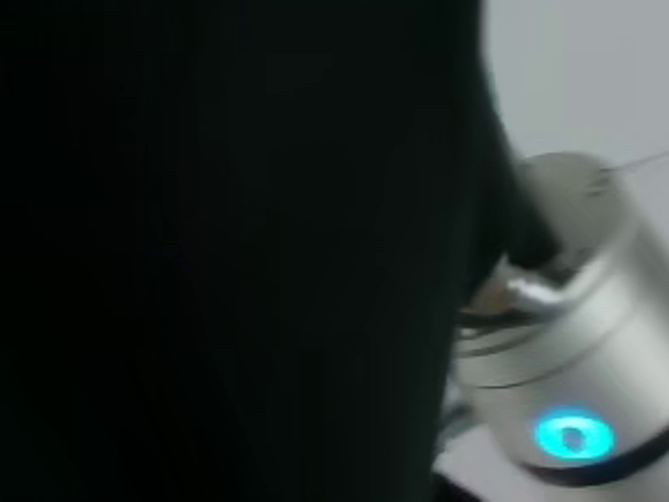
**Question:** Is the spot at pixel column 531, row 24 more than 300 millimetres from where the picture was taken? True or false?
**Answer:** True

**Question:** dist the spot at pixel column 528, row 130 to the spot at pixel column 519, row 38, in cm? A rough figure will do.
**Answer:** About 5 centimetres

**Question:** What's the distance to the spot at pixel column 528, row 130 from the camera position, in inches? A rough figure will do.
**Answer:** About 28 inches

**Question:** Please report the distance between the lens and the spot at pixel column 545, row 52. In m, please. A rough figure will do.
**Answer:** About 0.71 metres

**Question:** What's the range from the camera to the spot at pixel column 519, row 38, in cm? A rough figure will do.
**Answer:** About 71 centimetres

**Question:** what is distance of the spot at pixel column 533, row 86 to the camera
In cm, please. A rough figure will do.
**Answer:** About 71 centimetres

